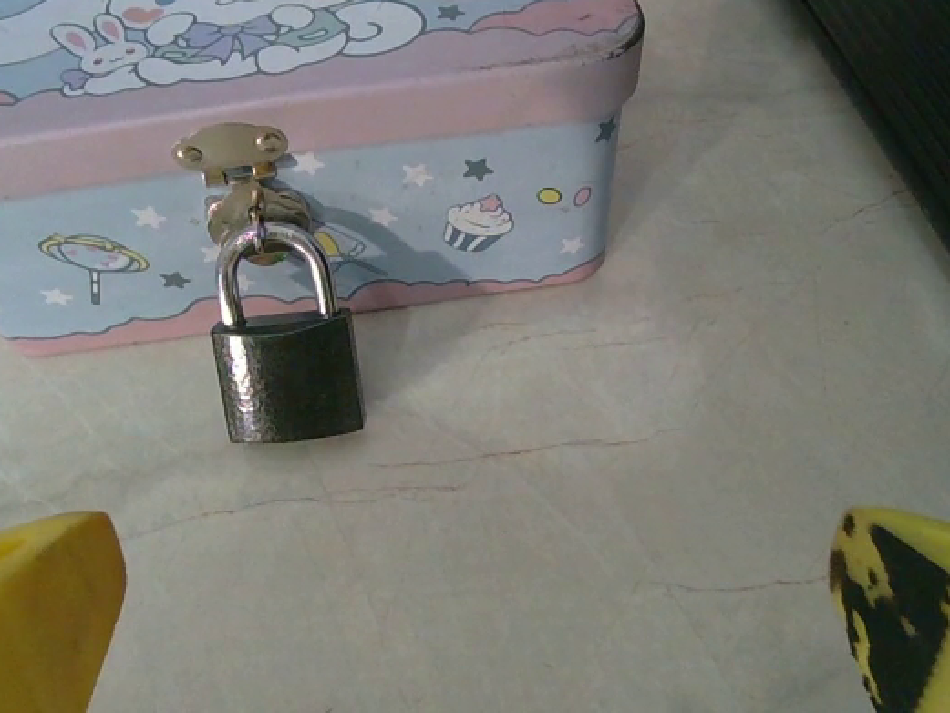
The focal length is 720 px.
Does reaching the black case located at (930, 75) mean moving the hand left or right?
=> right
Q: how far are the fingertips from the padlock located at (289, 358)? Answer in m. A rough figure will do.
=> 0.08
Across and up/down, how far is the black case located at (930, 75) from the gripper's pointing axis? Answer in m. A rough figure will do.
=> right 0.12; up 0.04
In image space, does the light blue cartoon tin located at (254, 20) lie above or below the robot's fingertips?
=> above
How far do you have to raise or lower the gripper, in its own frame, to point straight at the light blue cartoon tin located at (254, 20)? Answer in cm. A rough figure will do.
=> up 5
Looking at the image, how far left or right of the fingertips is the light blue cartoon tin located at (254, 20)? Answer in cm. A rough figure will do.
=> left 5
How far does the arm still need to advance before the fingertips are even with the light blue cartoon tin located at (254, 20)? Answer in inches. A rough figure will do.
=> 4
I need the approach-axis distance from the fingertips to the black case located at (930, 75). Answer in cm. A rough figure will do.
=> 12
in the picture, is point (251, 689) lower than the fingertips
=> yes
